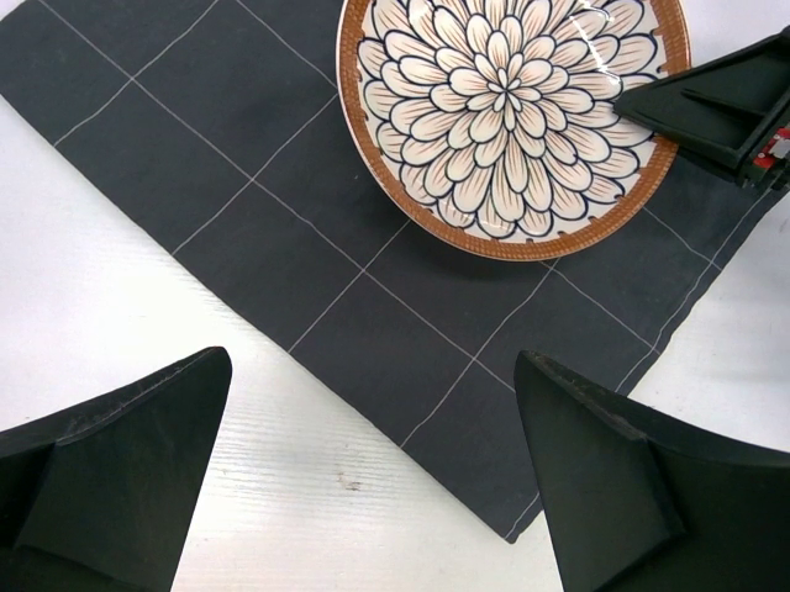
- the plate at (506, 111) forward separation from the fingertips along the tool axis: 7.6in
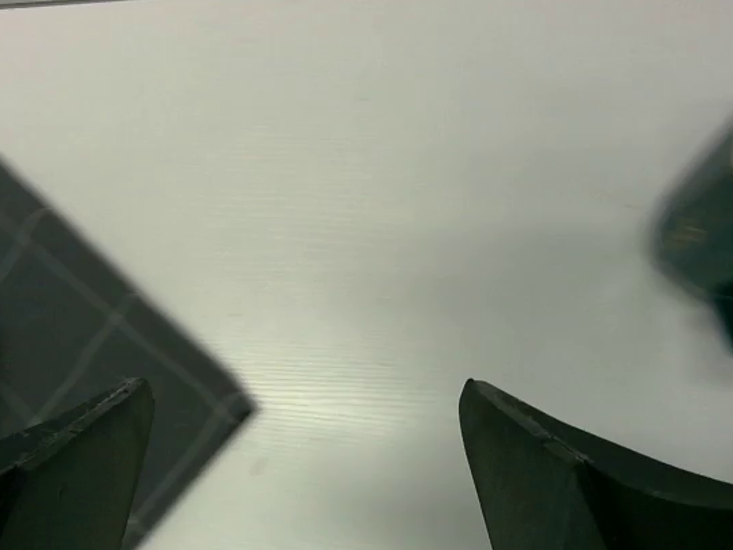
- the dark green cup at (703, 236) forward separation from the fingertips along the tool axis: 3.7in
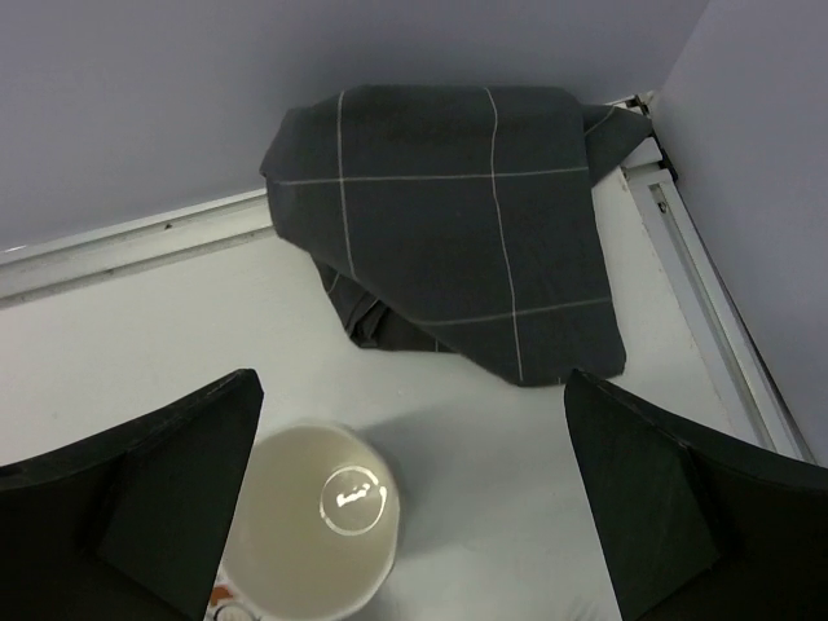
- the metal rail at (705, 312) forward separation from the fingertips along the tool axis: 5.8in
